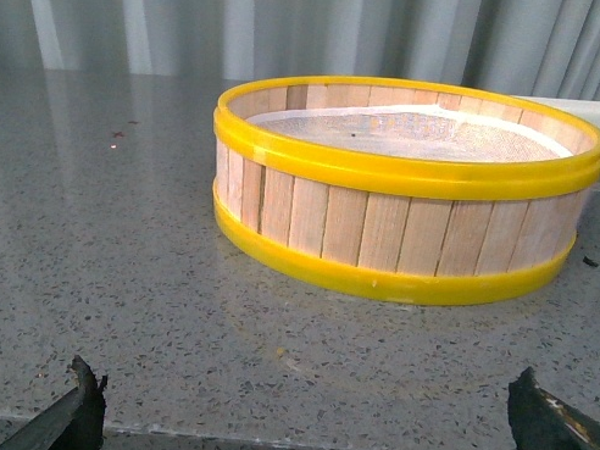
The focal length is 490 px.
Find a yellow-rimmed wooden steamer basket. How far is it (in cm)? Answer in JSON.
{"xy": [360, 221], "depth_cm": 21.6}
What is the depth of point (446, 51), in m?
0.698
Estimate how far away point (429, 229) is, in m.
0.211
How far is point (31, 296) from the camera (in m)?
0.224
